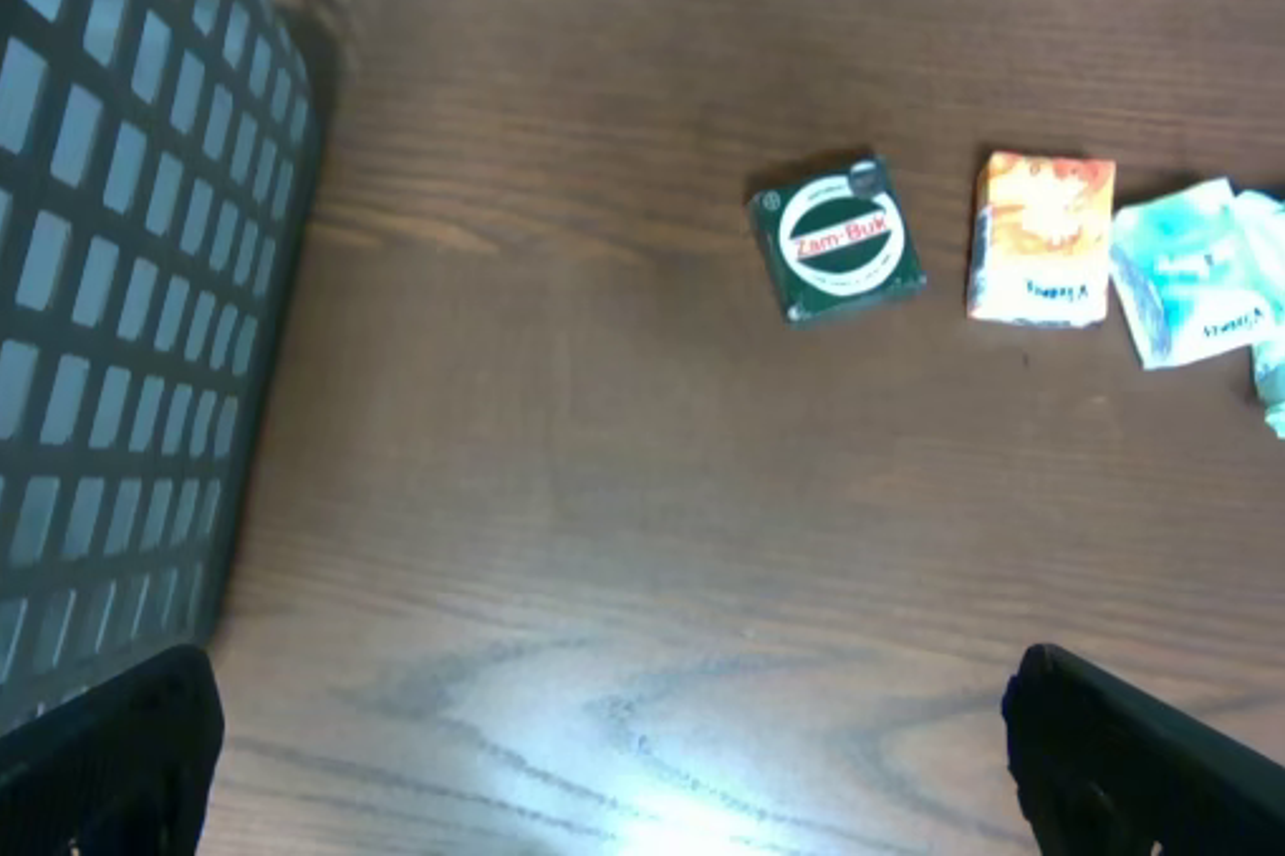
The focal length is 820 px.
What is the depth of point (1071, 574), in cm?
37.1
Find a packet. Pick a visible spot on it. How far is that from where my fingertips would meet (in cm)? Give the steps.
Where the fingertips would meet: at (596, 693), depth ≈ 9.5 cm
Packet: at (1195, 289), depth ≈ 35.0 cm
Ahead = object depth − fingertip depth = 35.0 − 9.5 = 25.5 cm
Right of the fingertips ≈ 25.6 cm
Down from the fingertips ≈ -8.3 cm
Total distance = √(ahead² + right² + down²) = √(25.5² + 25.6² + (-8.3)²) = 37.1 cm
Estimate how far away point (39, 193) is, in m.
0.210
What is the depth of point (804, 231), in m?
0.371
